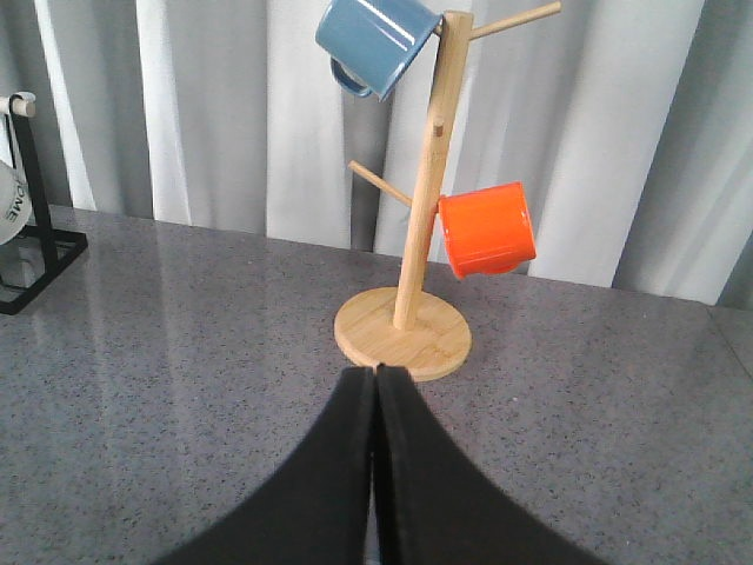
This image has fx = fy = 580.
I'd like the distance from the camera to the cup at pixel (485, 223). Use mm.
459 millimetres.

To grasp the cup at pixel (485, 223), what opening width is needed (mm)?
68 millimetres.

